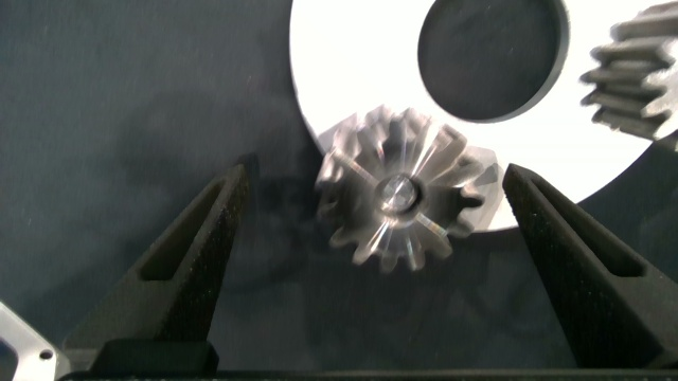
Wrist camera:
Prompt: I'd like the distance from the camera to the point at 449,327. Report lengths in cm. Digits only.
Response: 17

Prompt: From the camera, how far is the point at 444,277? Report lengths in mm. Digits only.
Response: 156

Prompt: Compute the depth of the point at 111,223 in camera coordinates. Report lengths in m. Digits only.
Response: 0.16

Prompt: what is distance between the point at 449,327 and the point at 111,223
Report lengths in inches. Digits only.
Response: 7

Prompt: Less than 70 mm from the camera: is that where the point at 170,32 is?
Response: no

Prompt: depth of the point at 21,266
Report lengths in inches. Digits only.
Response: 7

